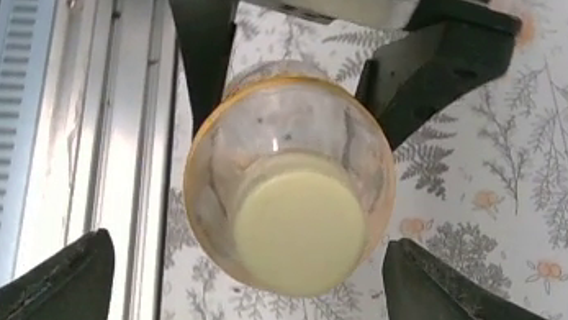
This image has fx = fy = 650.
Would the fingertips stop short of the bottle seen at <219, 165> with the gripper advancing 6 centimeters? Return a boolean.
false
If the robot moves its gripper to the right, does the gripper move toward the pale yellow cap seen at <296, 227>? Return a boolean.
true
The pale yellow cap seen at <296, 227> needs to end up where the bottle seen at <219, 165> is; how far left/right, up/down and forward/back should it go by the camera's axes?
left by 1.9 centimeters / up by 1.4 centimeters / forward by 3.3 centimeters
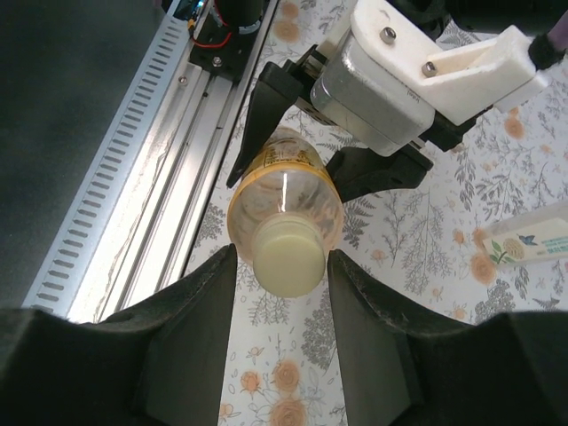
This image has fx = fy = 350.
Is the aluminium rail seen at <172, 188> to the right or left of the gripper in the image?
left
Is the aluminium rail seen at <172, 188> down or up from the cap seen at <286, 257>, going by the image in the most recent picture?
up
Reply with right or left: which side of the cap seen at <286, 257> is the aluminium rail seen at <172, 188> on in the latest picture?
left
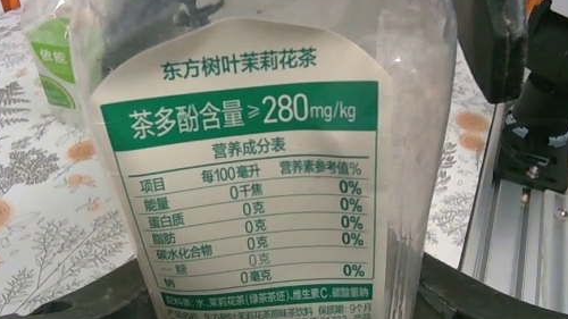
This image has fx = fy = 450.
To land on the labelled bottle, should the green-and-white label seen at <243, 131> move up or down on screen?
up
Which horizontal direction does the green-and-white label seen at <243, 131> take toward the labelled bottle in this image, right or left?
left
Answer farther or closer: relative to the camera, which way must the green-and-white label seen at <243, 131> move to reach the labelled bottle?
farther
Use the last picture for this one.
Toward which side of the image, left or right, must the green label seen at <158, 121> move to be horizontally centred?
right
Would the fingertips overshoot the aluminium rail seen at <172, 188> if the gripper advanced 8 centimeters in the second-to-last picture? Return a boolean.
false
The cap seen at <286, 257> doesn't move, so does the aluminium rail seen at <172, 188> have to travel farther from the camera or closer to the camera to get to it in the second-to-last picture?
closer
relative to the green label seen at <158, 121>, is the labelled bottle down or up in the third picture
up
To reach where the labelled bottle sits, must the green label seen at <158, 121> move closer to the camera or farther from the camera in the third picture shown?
farther
